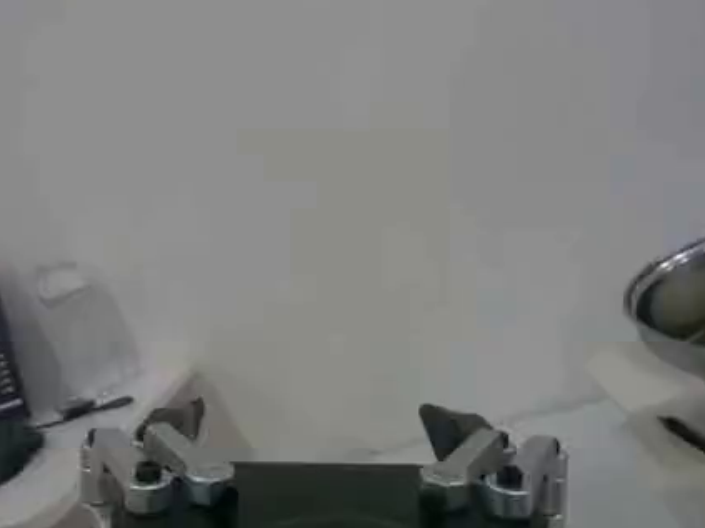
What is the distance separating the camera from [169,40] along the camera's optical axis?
71.2 centimetres

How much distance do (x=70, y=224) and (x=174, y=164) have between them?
0.191 metres

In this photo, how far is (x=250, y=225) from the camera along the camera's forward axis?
747 mm

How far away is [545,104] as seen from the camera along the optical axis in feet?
2.213

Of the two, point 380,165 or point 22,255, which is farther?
point 22,255

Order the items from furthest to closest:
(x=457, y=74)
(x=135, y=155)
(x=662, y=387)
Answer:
(x=135, y=155), (x=457, y=74), (x=662, y=387)

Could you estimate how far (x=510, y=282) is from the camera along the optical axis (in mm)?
723

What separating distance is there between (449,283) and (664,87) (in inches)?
12.60

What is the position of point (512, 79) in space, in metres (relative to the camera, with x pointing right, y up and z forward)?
(0.184, 0.216, 0.673)

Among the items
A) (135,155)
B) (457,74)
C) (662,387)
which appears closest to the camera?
(662,387)

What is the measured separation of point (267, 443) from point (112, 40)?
2.013ft

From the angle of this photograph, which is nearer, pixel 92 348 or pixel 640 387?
pixel 640 387

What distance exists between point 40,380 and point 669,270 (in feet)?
2.795

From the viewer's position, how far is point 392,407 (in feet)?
2.537

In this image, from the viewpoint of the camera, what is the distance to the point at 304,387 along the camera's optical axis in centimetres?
78.3

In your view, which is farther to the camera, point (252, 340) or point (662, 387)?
point (252, 340)

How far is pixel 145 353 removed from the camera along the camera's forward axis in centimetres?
79.9

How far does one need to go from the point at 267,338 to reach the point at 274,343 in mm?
12

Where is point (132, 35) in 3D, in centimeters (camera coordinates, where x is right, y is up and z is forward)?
(-29.7, 30.9, 71.6)

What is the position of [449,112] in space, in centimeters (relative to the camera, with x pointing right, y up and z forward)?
(11.5, 18.4, 69.0)

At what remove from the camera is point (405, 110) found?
0.696 m

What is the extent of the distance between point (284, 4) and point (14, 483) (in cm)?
63.8

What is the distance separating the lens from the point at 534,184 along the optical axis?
696 millimetres
